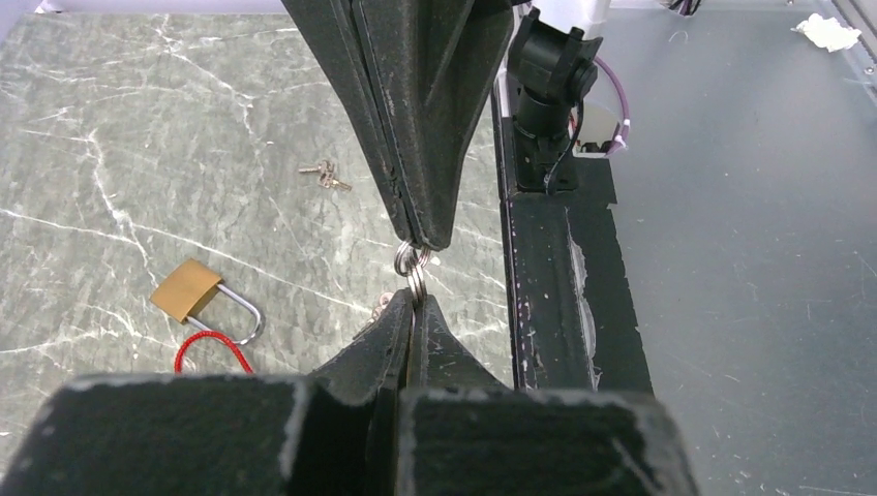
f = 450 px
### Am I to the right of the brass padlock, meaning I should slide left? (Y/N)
Y

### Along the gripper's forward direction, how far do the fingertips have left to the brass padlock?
about 16.1 centimetres

